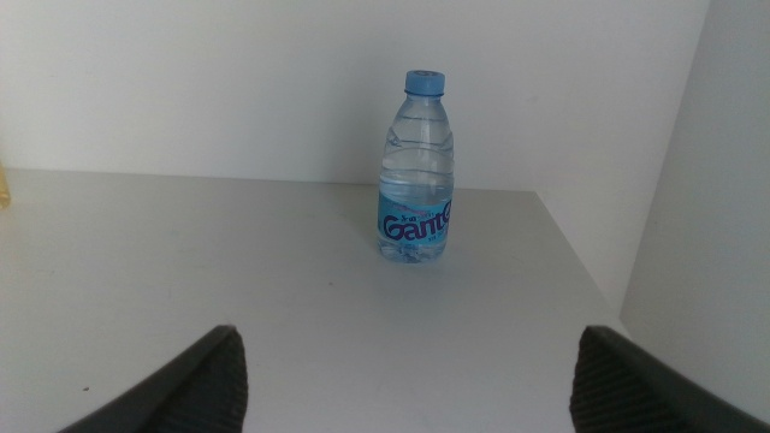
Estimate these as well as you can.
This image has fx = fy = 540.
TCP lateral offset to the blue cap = right 2.5 cm
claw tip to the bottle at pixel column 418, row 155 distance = 36.2 cm
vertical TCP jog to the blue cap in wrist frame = up 1.9 cm
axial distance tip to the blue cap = 37.0 cm
